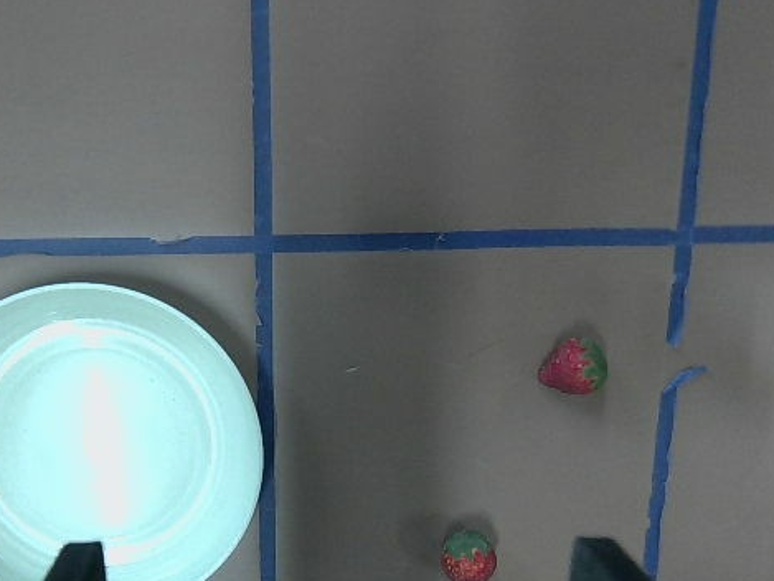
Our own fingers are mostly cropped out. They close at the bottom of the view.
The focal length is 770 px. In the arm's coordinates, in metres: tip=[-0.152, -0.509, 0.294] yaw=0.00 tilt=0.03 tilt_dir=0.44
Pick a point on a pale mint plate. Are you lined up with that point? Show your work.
Pale mint plate: at (81, 416)
Going straight down, the gripper lands at: (297, 343)
Error right in the image ~ -0.126 m
Error up in the image ~ -0.040 m
Image right, in the arm's axes = (cos(yaw), sin(yaw)) = (cos(0.00), sin(0.00)) = (1.000, 0.000)
Image up, in the arm's axes = (-sin(yaw), cos(yaw)) = (0.000, 1.000)
Move = error right * image right + error up * image up = -0.126 * (1.000, 0.000) + (-0.040) * (0.000, 1.000) = (-0.126, -0.040) m
New position = tip + move = (-0.152, -0.509) + (-0.126, -0.040) = (-0.278, -0.549) m
Distance to move = sqrt((-0.126)**2 + (-0.040)**2) = 0.132 m
Lined up (within 0.02 m)? 0.132 >= 0.02, so no
